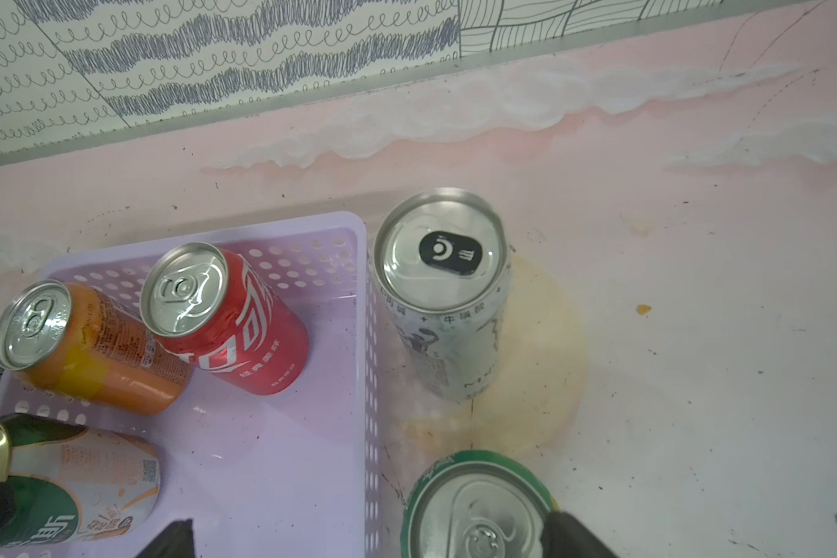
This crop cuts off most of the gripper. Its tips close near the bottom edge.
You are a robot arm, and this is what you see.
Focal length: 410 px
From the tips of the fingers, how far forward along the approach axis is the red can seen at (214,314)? Estimated 5.1 in.
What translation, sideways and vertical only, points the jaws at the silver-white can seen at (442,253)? 1.2 in to the right and 1.2 in up to line up with the silver-white can seen at (442,253).
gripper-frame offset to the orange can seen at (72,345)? The TCP reaches the orange can seen at (72,345) after a tool-frame translation of 6.8 in to the left, 1.5 in down and 5.6 in forward.
